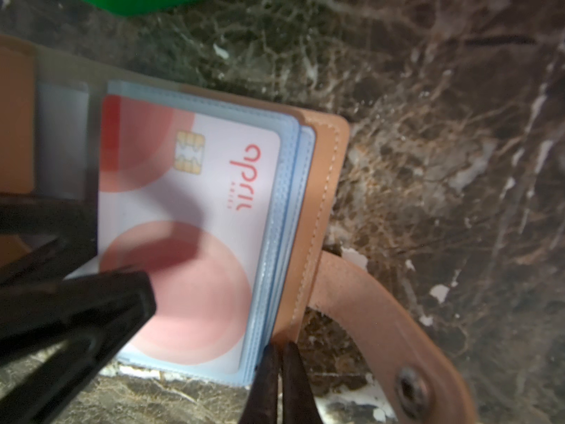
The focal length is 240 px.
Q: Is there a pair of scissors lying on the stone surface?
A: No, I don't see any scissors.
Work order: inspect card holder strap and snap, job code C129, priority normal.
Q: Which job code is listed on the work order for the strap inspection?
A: C129
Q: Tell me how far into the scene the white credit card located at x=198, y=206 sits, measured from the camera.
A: Its depth is about 3.0 inches.
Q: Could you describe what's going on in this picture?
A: An open tan card holder with bluish clear sleeves lies on a dark brown, marbled stone surface, with a strap and metal snap beside it. A white card with red and pink circles and a chip sits in the sleeve. Dark gripper fingers reach in from the left and bottom, and part of something green shows at the top.
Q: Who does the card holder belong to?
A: The photo can't tell me that.
